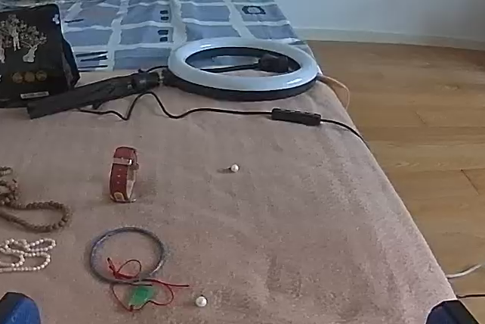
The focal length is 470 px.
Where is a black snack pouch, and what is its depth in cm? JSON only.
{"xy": [12, 57], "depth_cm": 63.3}
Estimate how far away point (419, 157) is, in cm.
118.5
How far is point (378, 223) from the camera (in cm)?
46.9
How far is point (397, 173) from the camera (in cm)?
112.6
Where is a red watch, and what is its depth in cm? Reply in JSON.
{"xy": [121, 183], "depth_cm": 46.0}
